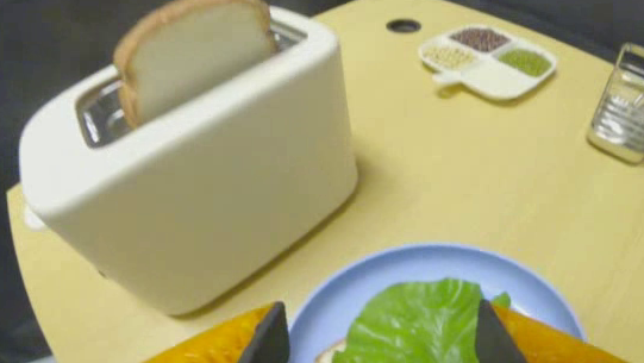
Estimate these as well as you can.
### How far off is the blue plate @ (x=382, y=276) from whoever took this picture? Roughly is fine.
28cm

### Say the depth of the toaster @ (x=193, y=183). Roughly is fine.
21cm

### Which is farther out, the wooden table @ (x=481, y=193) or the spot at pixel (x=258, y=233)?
the wooden table @ (x=481, y=193)

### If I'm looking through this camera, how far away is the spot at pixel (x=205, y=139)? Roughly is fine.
20cm

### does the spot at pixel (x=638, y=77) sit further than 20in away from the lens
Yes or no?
no

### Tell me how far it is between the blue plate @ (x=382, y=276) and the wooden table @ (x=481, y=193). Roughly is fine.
14cm

